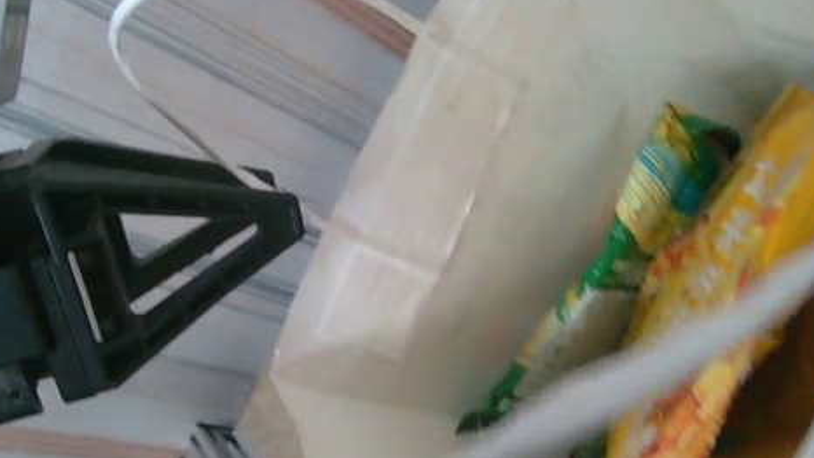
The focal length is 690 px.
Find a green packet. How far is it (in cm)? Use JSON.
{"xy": [687, 154], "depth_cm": 25.8}
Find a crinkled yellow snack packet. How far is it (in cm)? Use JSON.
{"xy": [710, 264], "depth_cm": 22.5}
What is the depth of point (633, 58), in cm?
25.0
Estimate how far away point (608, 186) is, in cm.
28.9
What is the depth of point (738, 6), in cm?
22.9
